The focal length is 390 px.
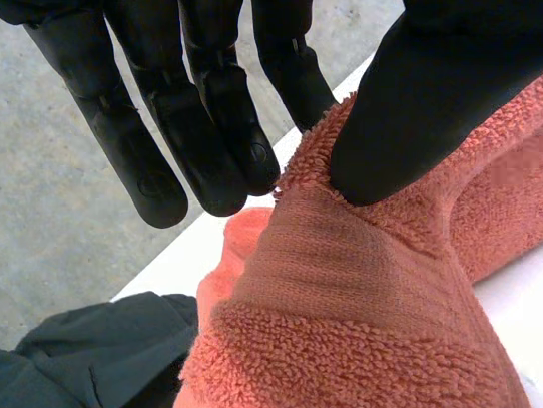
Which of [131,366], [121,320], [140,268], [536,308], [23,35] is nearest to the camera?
[536,308]

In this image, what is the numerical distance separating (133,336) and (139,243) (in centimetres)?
30.8

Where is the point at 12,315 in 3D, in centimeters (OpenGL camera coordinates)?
(-37.6, -16.2, -55.6)

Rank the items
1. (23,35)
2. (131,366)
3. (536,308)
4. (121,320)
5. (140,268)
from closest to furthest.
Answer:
(536,308) < (131,366) < (121,320) < (23,35) < (140,268)

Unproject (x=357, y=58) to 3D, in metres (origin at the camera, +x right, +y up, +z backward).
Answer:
(0.146, 0.248, -0.681)

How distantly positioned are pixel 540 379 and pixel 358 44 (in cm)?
62.8

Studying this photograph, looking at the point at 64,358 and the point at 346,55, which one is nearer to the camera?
the point at 64,358

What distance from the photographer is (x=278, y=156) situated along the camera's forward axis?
1.946 ft

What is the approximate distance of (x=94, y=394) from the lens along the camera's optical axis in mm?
266

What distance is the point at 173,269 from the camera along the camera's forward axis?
515 mm

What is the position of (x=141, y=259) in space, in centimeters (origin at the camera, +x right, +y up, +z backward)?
(-20.3, -8.6, -60.9)

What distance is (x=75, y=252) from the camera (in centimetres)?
57.3

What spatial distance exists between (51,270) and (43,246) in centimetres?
3.8

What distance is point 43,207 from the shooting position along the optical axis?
54.8 centimetres

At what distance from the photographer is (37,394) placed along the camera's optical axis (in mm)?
284

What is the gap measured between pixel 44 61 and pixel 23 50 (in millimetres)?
26

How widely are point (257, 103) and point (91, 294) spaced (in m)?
0.39

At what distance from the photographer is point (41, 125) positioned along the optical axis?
1.742ft

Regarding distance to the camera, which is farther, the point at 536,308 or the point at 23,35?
the point at 23,35

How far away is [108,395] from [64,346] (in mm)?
139

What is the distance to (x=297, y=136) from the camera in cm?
60.7

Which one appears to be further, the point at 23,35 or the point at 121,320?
the point at 23,35

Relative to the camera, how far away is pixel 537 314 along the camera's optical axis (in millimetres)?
170
